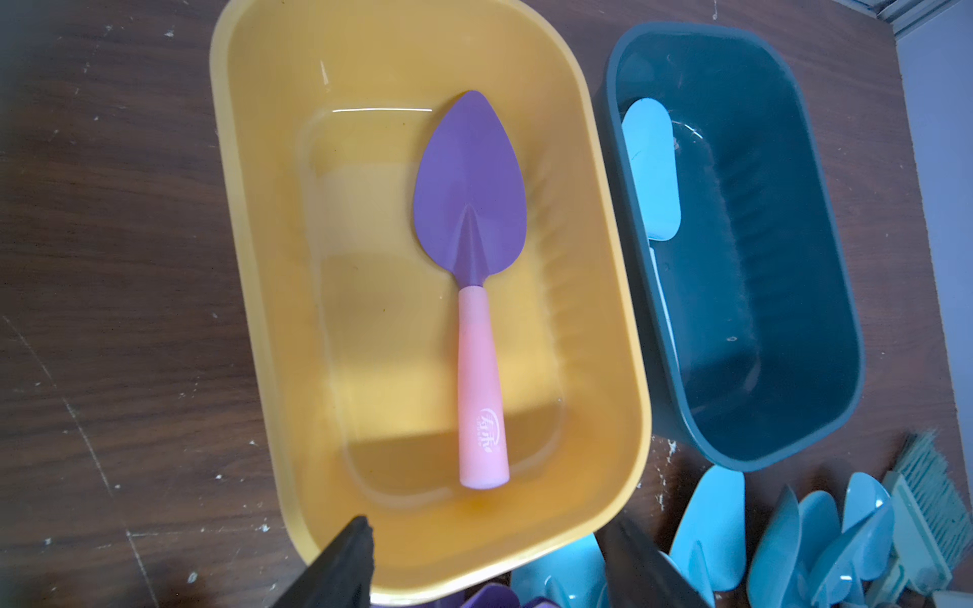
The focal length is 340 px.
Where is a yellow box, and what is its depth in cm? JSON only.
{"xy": [253, 263], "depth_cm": 12.9}
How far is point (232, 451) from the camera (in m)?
0.173
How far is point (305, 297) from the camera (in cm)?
18.0
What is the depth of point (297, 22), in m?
0.155
